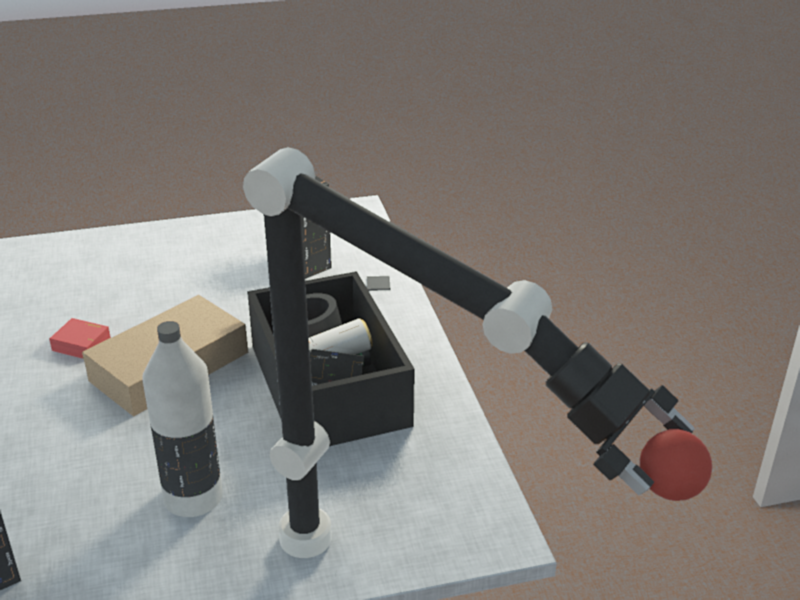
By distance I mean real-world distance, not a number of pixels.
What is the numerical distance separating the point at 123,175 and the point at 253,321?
99.65 inches

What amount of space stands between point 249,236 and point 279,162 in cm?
106.0

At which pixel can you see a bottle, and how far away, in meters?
(182, 425), 1.424 meters

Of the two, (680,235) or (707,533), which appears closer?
(707,533)

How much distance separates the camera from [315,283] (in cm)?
182.5

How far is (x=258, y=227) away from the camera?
2.217 m

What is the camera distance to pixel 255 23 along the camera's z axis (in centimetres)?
558.0

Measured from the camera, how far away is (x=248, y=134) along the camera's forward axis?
4.437m

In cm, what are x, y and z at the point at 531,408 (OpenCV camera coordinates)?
(37.4, 30.9, 295.3)

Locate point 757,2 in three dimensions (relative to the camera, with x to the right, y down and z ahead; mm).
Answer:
(2037, -1695, 5915)

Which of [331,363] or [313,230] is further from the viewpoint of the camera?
[313,230]

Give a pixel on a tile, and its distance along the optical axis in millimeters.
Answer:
[378, 283], 2031 millimeters

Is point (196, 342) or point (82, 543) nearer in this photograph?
point (82, 543)

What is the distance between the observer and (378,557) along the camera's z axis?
1460 mm

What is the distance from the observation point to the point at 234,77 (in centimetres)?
495.7

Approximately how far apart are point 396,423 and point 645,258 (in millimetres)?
2163

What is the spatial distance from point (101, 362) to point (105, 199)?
237.0 cm

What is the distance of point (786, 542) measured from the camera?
254.0cm

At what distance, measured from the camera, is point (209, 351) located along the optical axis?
177.6 cm
